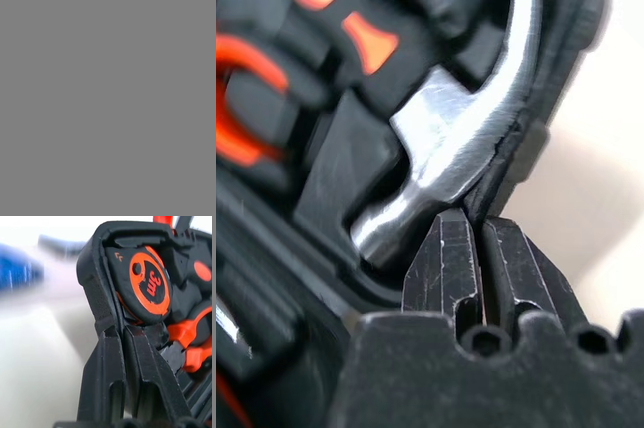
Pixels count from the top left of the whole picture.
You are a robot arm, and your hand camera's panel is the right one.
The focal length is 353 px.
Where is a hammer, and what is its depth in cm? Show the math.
Pixel: (456, 147)
Edge pixels: (353, 243), (541, 28)
Size in the image = sqrt((541 - 353)^2 + (243 - 28)^2) = 286 px
True size ≈ 8.6 cm
Distance from the camera = focal length * true size / size in the image = 353 * 8.6 / 286 = 10.6 cm
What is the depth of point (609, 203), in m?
0.179
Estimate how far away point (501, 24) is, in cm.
9.9
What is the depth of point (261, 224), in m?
0.133
